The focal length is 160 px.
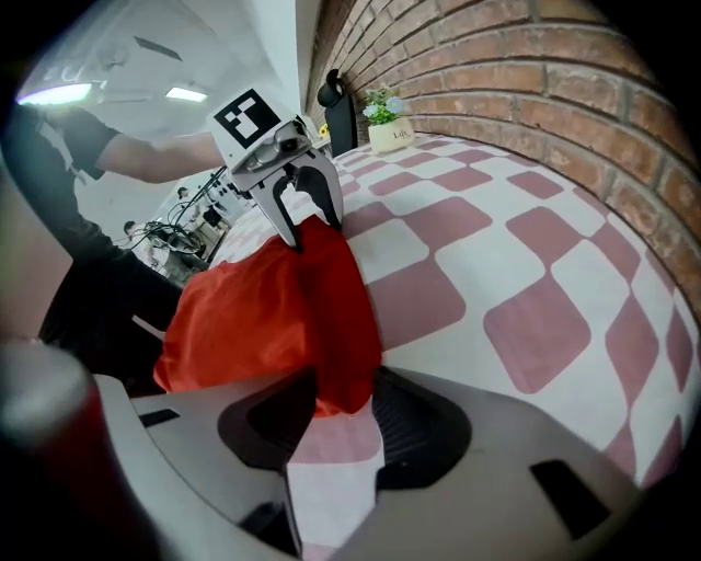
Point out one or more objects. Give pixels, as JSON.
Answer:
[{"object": "pink-and-white checked desk", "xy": [526, 319]}]

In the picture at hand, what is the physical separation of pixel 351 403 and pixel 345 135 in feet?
3.493

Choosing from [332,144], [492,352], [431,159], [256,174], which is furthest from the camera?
[332,144]

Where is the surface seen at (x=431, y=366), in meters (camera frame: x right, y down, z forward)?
(0.050, 0.048, 0.089)

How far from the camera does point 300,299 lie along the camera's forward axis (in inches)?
4.99

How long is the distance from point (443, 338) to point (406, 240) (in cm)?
9.9

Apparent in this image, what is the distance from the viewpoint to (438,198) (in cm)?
17.3

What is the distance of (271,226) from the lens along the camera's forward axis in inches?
12.88

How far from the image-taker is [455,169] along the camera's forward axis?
201 millimetres

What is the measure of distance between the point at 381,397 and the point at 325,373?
1.51 inches

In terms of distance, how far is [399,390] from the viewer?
0.069m

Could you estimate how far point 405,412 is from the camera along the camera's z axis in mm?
62

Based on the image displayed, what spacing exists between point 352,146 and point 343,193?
697 mm

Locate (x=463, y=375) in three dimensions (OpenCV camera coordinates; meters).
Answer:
(0.067, 0.052, 0.079)

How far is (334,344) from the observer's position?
11.0cm

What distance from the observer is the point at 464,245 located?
125 mm

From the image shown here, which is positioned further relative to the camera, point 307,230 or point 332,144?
point 332,144

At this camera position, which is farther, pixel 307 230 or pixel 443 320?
pixel 307 230
